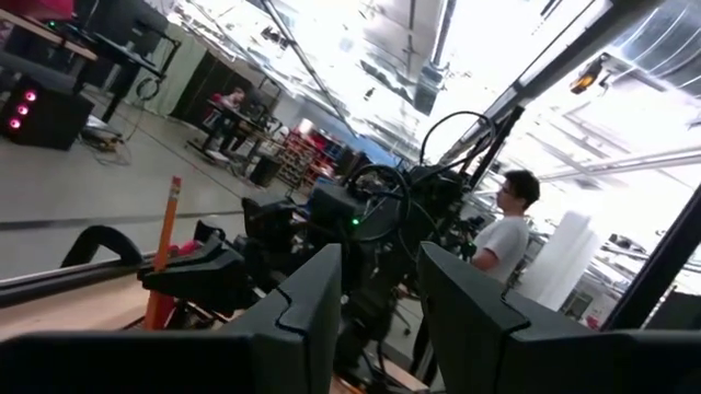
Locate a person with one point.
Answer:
[514,223]

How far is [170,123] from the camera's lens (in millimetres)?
5641

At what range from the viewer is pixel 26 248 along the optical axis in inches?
73.24

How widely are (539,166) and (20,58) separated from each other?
5593mm

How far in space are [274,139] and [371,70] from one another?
1.854 meters

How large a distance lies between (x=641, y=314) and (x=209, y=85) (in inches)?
235.85

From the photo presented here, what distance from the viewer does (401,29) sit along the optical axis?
4.077 meters

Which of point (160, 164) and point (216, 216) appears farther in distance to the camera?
point (160, 164)

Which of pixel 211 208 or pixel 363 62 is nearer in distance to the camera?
pixel 211 208

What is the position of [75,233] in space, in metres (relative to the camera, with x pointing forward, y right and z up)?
(2.229, -1.764, -0.214)

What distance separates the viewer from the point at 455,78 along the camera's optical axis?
160.61 inches

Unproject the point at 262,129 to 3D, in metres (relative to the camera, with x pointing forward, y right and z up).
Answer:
(5.638, -1.438, 1.120)

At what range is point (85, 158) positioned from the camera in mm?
3384

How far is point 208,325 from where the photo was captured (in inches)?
15.18

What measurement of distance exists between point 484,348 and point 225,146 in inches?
239.95

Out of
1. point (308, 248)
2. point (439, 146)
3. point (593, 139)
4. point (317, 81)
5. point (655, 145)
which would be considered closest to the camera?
point (308, 248)

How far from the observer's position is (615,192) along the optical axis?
13.216ft

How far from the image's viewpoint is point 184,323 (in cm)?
36.8
